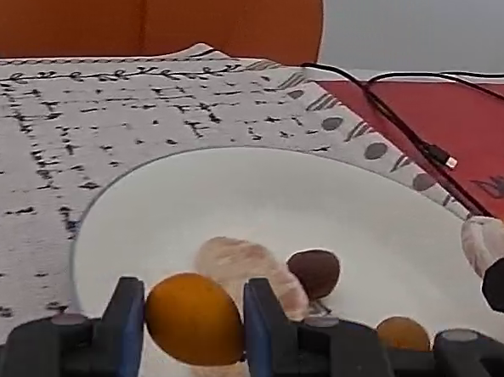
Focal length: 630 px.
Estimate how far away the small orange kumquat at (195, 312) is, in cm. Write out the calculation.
Real span ≈ 2.1 cm
Opposite edges: (195, 273), (195, 367)
Span in the image = 367 - 273 = 94 px
Depth = focal length · real span / span in the image = 630 · 2.1 / 94 = 14.1 cm
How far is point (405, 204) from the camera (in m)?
0.316
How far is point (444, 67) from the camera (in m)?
1.003
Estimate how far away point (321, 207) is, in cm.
32.1
